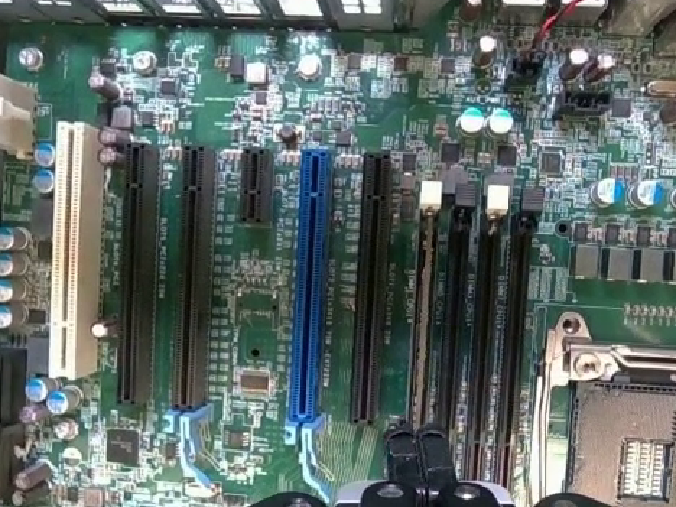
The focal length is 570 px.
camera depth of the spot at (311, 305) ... 19.1 cm
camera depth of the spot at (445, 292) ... 19.0 cm
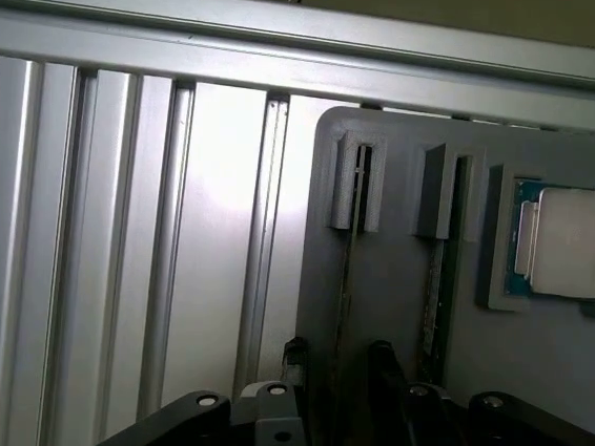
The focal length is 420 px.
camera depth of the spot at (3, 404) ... 17.3 cm
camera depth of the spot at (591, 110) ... 18.0 cm
